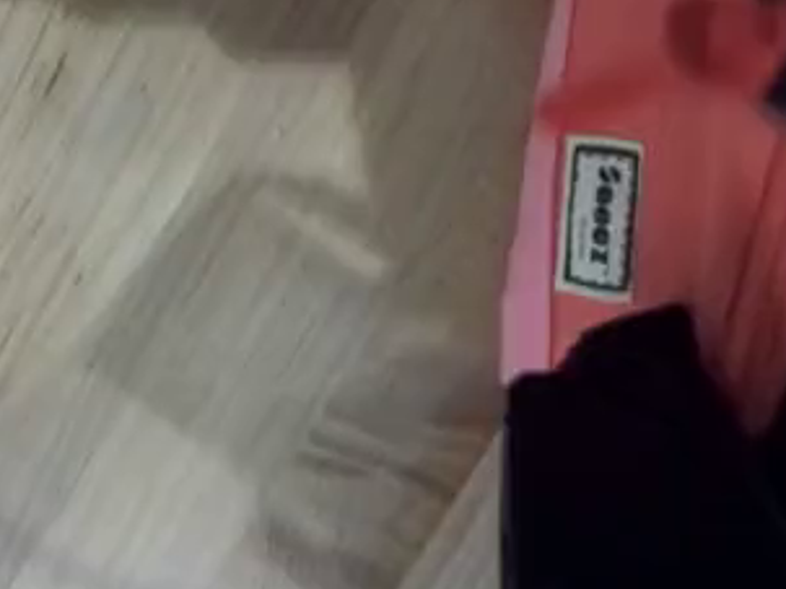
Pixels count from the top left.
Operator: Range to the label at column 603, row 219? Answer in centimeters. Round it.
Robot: 20 centimeters
